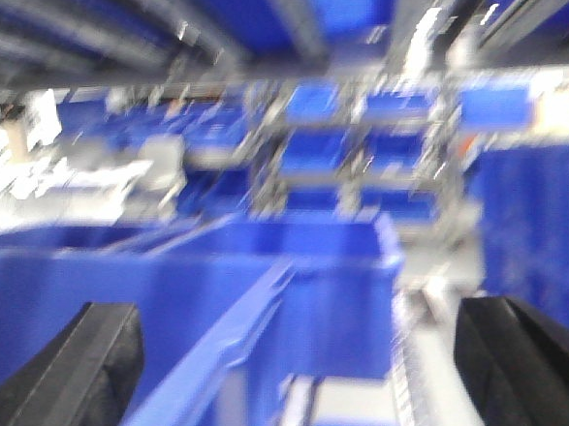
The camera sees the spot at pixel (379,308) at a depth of 619 mm.
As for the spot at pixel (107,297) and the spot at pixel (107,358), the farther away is the spot at pixel (107,297).
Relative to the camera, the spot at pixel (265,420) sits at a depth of 431 mm.
